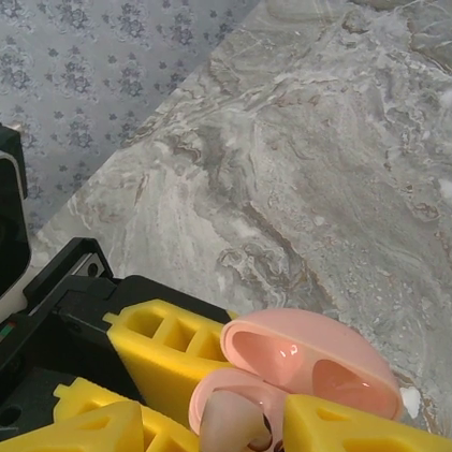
If a scanner bar swept this photo starting at its right side, which would it pass over sooner, the lid seen at (303,351) or the white fleck seen at (450,97)?
The white fleck.
If the image is rotated 180 degrees, which side of the white fleck seen at (450,97) does the lid seen at (303,351) end up on: left or right?
Right.
Rebuilding this photo as paper cutout layers, should the lid seen at (303,351) be placed in front of the white fleck seen at (450,97)?
Yes.
